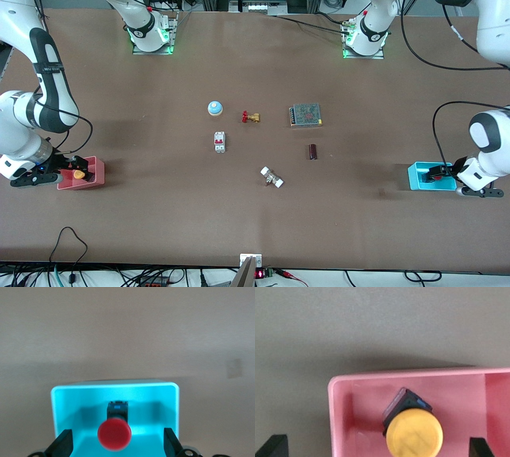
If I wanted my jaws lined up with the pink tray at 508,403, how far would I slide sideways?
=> 3.9 in to the right
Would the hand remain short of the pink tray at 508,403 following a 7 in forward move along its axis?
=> no
